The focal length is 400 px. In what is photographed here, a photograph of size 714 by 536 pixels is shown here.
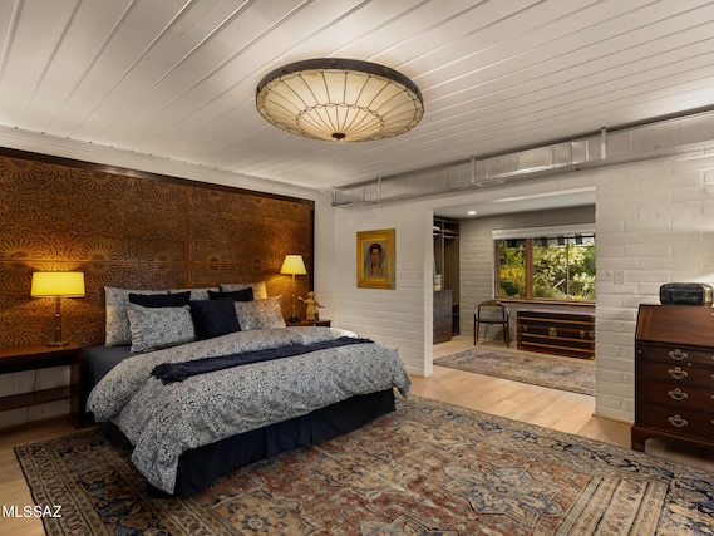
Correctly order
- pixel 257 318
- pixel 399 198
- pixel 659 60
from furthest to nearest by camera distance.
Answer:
pixel 399 198
pixel 257 318
pixel 659 60

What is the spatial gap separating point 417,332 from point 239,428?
2.97 meters

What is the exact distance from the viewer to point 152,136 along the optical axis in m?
3.45

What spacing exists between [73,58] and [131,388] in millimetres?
1966

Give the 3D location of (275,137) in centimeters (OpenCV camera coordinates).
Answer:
(-71, -114, 347)

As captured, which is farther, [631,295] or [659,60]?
[631,295]

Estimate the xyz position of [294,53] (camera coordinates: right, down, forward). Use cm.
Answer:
(-33, -113, 211)

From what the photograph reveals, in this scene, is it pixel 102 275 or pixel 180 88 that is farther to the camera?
pixel 102 275

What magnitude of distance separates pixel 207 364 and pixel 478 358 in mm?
4269

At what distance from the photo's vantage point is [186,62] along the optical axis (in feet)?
7.20

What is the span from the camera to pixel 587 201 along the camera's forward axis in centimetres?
567

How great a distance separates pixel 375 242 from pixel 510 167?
208cm

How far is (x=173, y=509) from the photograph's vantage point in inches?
83.7

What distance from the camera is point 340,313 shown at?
5.83m

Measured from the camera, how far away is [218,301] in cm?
378

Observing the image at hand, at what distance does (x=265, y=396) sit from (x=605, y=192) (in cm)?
331

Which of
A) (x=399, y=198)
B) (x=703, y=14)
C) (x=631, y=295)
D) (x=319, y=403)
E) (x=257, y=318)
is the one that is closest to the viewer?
(x=703, y=14)

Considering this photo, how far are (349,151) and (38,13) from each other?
8.27 feet

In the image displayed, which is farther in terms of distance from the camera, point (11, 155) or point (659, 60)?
point (11, 155)

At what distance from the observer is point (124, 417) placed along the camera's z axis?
2.47 meters

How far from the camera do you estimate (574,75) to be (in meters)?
2.38

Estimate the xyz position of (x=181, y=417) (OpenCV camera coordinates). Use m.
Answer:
(-0.95, 0.81, 2.15)

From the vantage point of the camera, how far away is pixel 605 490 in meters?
2.34
